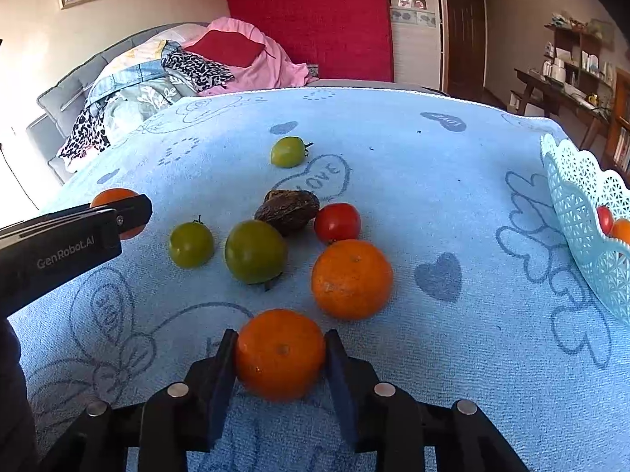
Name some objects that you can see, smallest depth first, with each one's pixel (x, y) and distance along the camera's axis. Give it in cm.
- green tomato: [255, 252], 13.8 cm
- red cherry tomato: [335, 221], 15.3 cm
- dark brown dried fruit: [289, 212], 15.3 cm
- green tomato: [191, 245], 16.4 cm
- green tomato: [289, 152], 22.5 cm
- red cushion: [228, 48], 131.1 cm
- pink blanket: [273, 68], 144.7 cm

